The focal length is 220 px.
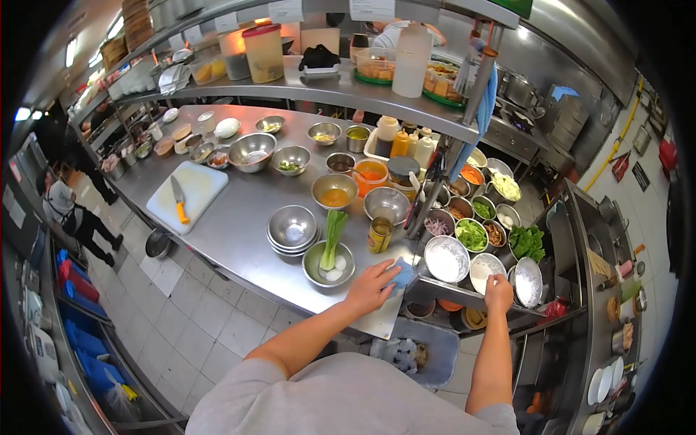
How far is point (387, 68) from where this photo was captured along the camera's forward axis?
1.445ft

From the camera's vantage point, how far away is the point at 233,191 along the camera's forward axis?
907mm

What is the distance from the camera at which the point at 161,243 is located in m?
1.659

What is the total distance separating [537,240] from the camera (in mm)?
603

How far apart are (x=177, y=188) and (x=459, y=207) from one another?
1.292 m

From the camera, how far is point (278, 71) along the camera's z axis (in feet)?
1.582

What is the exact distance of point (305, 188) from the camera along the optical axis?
0.914m

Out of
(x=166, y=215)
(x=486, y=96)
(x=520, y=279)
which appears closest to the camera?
(x=486, y=96)

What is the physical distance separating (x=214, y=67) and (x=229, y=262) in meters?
0.712

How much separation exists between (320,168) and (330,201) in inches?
9.75

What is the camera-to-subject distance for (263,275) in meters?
0.692

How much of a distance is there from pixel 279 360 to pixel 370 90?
62.8 cm

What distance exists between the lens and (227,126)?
113.1cm

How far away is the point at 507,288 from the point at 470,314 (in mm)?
356

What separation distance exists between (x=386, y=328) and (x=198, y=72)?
3.499 feet

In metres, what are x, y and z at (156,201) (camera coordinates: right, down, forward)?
(-0.947, -0.097, 0.833)

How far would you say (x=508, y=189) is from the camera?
2.625 ft

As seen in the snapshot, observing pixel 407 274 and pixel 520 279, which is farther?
pixel 520 279

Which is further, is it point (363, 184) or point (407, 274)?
point (363, 184)

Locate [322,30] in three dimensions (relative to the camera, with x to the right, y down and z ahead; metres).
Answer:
(-0.063, -0.572, 0.491)

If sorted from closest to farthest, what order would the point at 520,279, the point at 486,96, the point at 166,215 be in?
the point at 486,96 < the point at 520,279 < the point at 166,215

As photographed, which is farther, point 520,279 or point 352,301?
point 520,279

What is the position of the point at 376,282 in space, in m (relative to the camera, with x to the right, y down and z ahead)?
(0.076, 0.143, 0.496)
